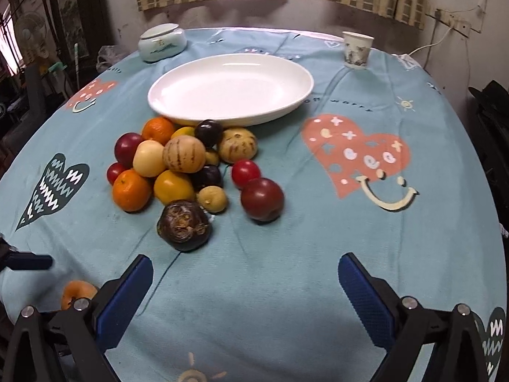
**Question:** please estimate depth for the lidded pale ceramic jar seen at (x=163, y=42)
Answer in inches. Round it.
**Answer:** 18 in

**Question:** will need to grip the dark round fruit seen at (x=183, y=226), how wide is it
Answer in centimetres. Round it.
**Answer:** 4 cm

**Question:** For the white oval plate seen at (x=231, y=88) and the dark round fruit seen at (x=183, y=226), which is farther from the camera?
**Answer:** the white oval plate

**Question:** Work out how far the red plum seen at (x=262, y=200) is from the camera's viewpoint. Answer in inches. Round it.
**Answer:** 7 in

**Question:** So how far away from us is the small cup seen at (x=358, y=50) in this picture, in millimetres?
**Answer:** 367 mm

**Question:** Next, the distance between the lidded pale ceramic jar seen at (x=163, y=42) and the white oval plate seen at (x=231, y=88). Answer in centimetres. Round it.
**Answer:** 29 cm

